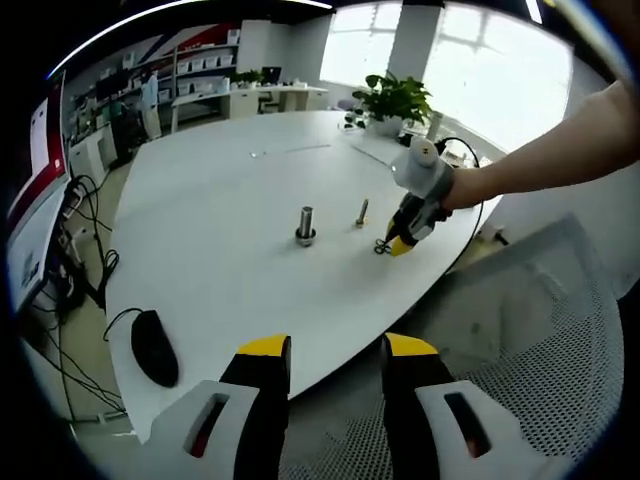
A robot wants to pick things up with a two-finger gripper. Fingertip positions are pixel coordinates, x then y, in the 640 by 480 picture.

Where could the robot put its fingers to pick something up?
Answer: [[290, 230], [322, 222]]

